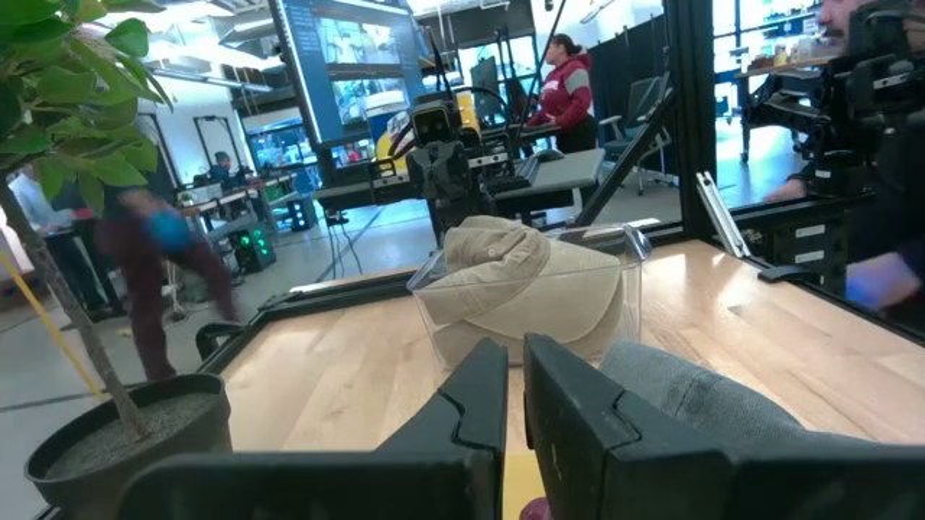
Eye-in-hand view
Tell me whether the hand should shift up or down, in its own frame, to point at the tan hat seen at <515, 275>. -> Down.
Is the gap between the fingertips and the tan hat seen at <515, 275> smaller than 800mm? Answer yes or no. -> Yes.
